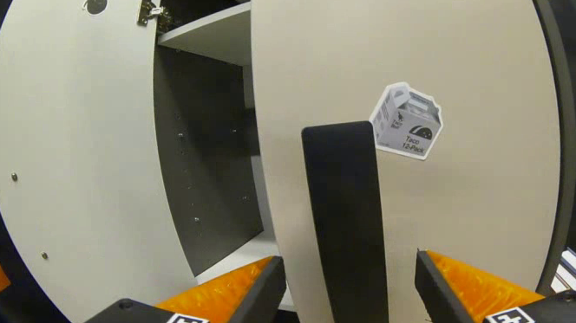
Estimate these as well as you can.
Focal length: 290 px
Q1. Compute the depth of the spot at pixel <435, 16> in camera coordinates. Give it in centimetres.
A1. 15.2 cm

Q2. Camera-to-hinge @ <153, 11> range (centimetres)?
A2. 34.0 cm

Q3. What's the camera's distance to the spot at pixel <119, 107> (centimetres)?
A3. 32.1 cm

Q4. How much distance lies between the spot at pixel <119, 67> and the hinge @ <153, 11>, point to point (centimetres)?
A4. 12.1 cm

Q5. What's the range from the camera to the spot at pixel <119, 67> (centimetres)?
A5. 31.1 cm

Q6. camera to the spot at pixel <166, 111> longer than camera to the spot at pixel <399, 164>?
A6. yes

